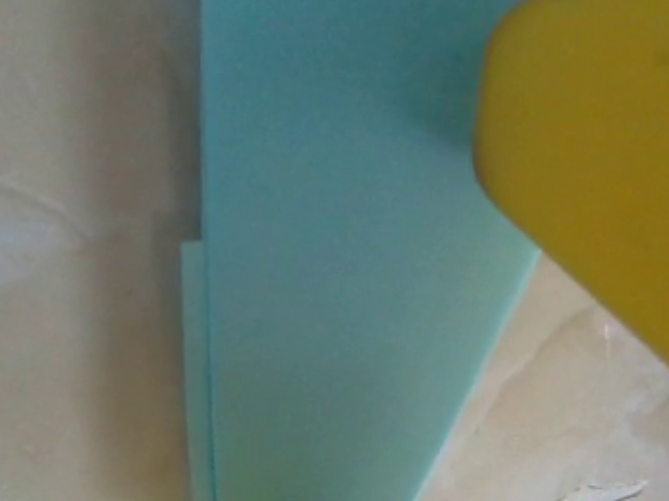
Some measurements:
What distance is there between the paper plane located at (351, 135) and point (145, 0) in cm? Number only.
2.3
Guess how far the paper plane located at (351, 135) is from the lens. Use cm. Number only.
7.7
Compute the depth of point (359, 214) in camera coordinates. Use cm. Number only.
8.0
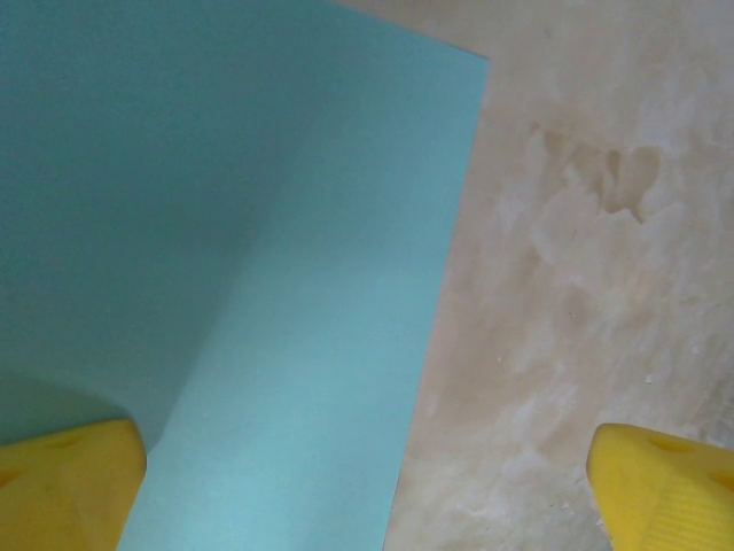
What distance is there between the brownish stain located at (625, 177) and the sheet located at (229, 253) in cm? Number only.
14.7
Guess how far point (376, 475) is from the lens. Use cm. Number only.
14.1
Compute the depth of the sheet located at (229, 253) in camera coordinates. Use cm. Number only.
9.2
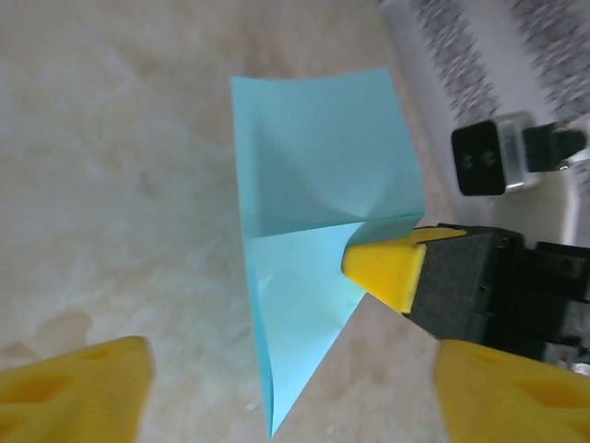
What distance is there between point (539, 78) and the small dark stain located at (60, 328) in cm? Number only.
69.8
Guess how far point (418, 403) is from the lens. Use cm. Number only.
38.0
Compute the depth of the small dark stain located at (60, 328) in camera coordinates. Use cm. Number only.
18.2
